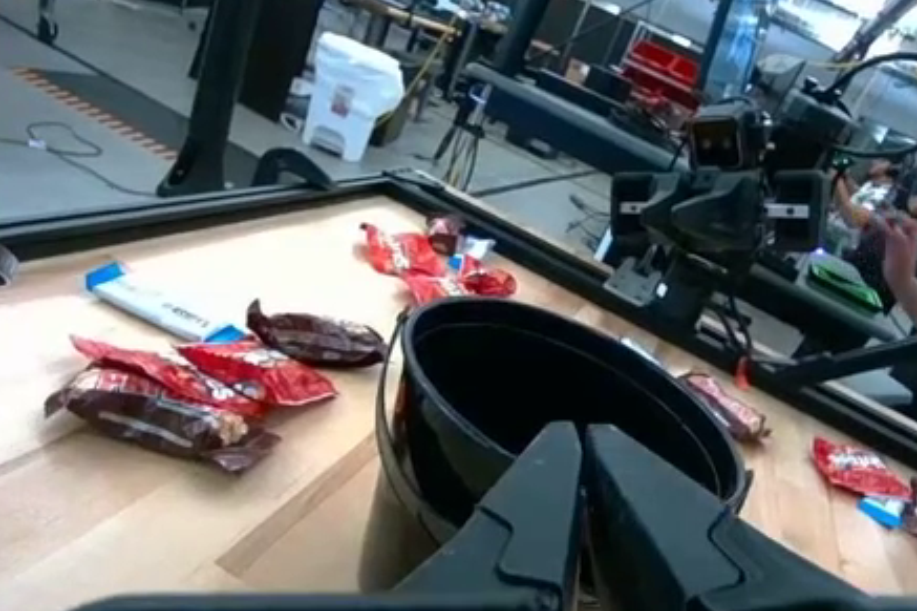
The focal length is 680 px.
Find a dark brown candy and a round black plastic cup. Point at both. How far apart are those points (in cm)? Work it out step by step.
Dark brown candy: at (322, 341), depth: about 42.4 cm
Round black plastic cup: at (513, 370), depth: about 33.9 cm
Difference across the image: about 12.1 cm
Depth difference = 42.4 - 33.9 = 8.5 cm
Total distance = sqrt(difference across the image^2 + depth difference^2) = sqrt(12.1^2 + 8.5^2) = 14.8 cm
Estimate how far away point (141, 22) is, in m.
4.977
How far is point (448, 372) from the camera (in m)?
0.318
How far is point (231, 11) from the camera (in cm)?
252.6
